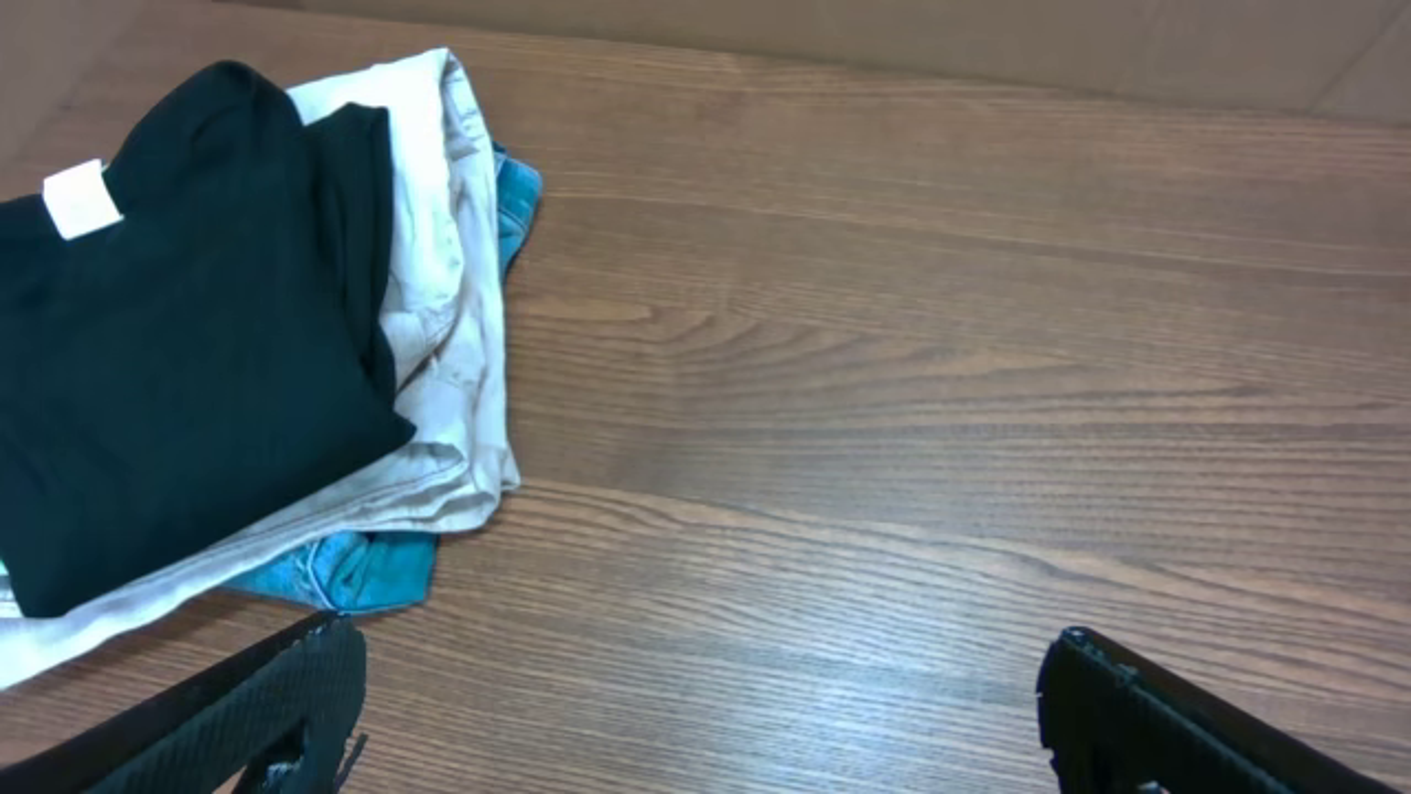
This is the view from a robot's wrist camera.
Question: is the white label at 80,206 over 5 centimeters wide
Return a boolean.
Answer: False

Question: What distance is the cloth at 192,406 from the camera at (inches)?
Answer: Approximately 10.7 inches.

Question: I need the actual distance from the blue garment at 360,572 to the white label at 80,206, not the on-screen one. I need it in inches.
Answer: About 8.5 inches, straight-line.

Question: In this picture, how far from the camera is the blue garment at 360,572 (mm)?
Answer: Approximately 332 millimeters.

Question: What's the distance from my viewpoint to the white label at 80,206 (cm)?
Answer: Looks like 33.2 centimeters.

